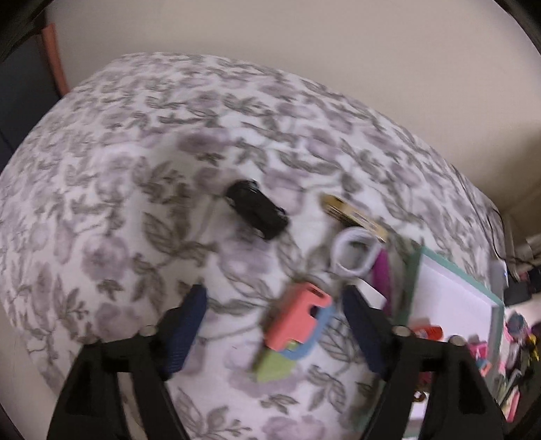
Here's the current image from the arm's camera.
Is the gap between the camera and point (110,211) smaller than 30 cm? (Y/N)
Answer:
Y
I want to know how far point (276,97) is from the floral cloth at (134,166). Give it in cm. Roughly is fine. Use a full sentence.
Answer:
The 3D distance between point (276,97) and the floral cloth at (134,166) comes to 26 cm.
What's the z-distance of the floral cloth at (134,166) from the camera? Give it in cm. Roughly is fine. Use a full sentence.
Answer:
By my estimate, the floral cloth at (134,166) is 24 cm from the camera.
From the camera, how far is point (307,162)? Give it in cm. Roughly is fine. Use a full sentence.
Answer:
The estimated depth of point (307,162) from the camera is 28 cm.
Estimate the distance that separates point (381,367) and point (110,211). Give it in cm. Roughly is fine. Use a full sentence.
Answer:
In the real scene, point (381,367) and point (110,211) are separated by 29 cm, point to point.
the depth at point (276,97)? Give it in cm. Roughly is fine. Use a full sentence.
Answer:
Point (276,97) is at a depth of 34 cm.
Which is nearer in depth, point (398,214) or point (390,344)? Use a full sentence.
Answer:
Of the two, point (398,214) and point (390,344), the one nearest the camera is point (390,344).
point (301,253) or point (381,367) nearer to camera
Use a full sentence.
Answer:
Of point (381,367) and point (301,253), the one nearer the lens is point (381,367).
